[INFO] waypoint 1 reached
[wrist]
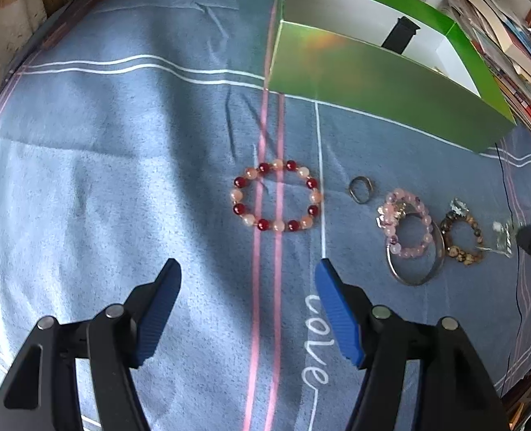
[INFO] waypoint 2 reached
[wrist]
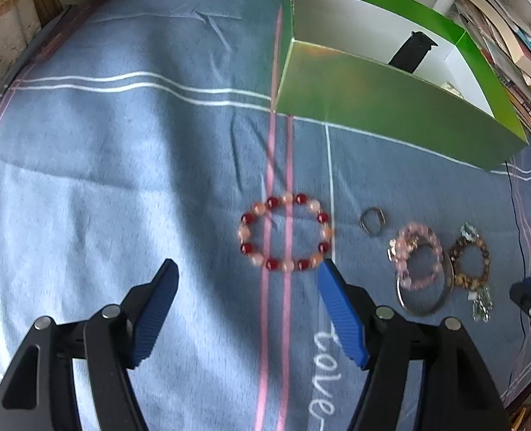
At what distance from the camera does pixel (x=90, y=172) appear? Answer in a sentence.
Pixel (x=90, y=172) lies at roughly 0.157 m from the camera.
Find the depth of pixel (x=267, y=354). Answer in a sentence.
The camera sees pixel (x=267, y=354) at a depth of 0.142 m.
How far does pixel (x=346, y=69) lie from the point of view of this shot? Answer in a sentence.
The distance between the camera and pixel (x=346, y=69) comes out to 0.136 m.
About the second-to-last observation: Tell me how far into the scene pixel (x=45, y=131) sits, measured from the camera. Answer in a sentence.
Pixel (x=45, y=131) has a depth from the camera of 0.160 m.
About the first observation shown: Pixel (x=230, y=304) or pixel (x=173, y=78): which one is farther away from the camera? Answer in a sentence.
Depth comparison of pixel (x=230, y=304) and pixel (x=173, y=78): the farther is pixel (x=173, y=78).
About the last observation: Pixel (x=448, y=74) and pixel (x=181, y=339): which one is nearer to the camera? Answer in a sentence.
Between pixel (x=181, y=339) and pixel (x=448, y=74), the nearer to the camera turns out to be pixel (x=181, y=339).
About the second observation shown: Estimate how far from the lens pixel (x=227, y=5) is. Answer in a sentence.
Seen from the camera, pixel (x=227, y=5) lies at a depth of 0.226 m.
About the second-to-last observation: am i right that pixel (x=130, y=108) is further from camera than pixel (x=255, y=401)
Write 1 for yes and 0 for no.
1
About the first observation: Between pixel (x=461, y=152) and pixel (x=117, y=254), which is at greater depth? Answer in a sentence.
Checking pixel (x=461, y=152) against pixel (x=117, y=254), the farther from the camera turns out to be pixel (x=461, y=152).
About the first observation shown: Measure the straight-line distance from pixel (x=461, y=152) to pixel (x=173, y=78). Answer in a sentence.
Measured in 3D, the distance from pixel (x=461, y=152) to pixel (x=173, y=78) is 0.315 m.
